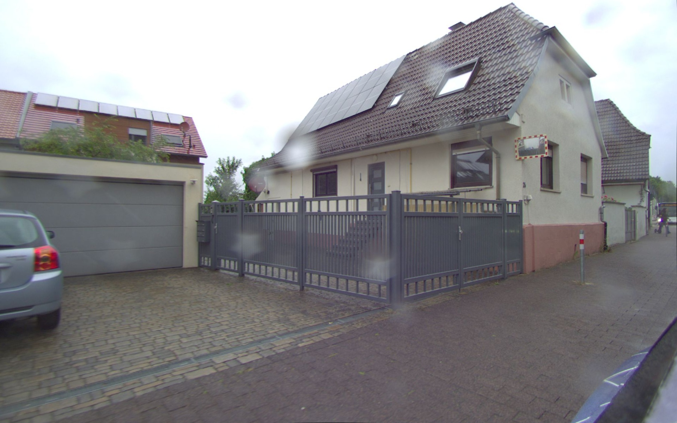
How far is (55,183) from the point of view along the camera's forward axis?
7.66 metres

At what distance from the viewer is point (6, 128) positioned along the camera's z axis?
73.3ft

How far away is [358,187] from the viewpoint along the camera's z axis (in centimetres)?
1317

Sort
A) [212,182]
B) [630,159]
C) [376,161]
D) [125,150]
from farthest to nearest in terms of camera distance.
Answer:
[630,159]
[212,182]
[125,150]
[376,161]

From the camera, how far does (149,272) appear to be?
27.8 ft

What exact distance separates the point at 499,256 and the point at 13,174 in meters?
10.2

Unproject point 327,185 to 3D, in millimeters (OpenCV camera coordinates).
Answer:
(-293, -896, 14818)

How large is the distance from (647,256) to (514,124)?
701cm

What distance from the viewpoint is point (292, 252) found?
6865 millimetres

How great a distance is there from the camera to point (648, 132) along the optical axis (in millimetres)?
22938

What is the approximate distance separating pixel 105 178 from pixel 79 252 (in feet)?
5.57

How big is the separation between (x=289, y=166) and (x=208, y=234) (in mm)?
8015

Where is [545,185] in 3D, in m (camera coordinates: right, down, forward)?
(5.84, -0.57, 9.69)

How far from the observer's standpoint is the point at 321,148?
14.7m

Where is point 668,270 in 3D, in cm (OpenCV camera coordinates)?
(827, 150, 866)

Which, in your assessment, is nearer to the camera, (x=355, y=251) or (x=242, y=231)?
(x=355, y=251)

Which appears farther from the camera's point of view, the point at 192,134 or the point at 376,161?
the point at 192,134

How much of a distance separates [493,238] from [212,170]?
17108 mm

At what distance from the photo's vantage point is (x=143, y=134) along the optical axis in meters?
26.3

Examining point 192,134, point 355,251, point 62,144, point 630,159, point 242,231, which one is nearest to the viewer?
point 355,251

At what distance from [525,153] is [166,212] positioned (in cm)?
904

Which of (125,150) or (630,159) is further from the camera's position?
(630,159)

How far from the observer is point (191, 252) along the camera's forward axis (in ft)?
30.6
